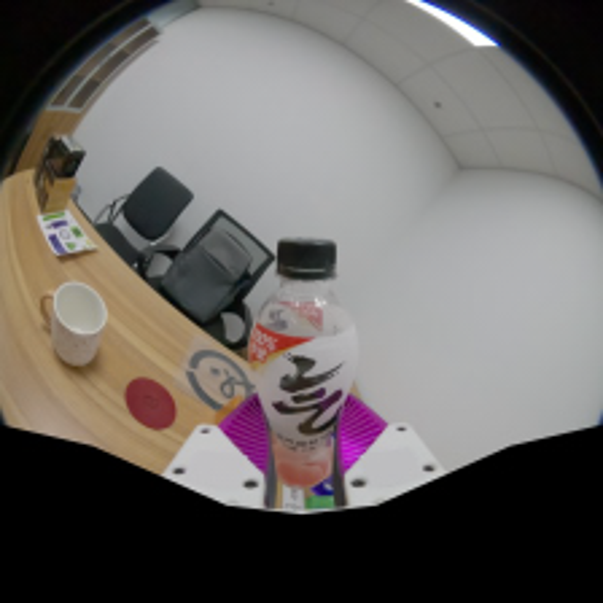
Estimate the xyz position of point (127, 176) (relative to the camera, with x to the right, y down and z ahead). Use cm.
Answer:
(-127.1, -90.9, 115.6)

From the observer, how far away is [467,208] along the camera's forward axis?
1197mm

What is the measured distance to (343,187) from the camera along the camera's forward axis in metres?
1.464

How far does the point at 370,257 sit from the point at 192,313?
1275 mm

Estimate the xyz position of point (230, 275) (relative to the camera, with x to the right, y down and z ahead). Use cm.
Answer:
(-33.1, -11.5, 104.9)

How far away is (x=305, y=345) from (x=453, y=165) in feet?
7.488

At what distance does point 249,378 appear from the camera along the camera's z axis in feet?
1.726

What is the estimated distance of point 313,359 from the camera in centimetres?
9.4

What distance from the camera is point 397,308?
1249mm

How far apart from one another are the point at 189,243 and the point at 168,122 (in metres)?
1.054

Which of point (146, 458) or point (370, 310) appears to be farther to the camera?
point (370, 310)

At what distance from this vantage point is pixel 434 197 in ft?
5.169

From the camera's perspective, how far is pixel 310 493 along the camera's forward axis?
1.115 ft

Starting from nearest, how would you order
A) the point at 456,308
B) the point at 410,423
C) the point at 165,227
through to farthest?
the point at 410,423 < the point at 456,308 < the point at 165,227

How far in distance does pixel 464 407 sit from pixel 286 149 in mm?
1686

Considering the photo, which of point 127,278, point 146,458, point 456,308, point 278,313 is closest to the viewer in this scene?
point 278,313

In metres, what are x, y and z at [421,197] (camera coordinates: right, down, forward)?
(0.944, -0.814, 1.560)

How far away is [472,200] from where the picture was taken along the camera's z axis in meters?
1.190

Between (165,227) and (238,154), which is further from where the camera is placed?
(238,154)

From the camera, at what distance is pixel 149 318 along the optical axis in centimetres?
40.6

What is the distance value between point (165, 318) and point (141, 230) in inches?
39.76

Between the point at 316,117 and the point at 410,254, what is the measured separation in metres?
1.154

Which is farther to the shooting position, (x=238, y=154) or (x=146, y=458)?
(x=238, y=154)
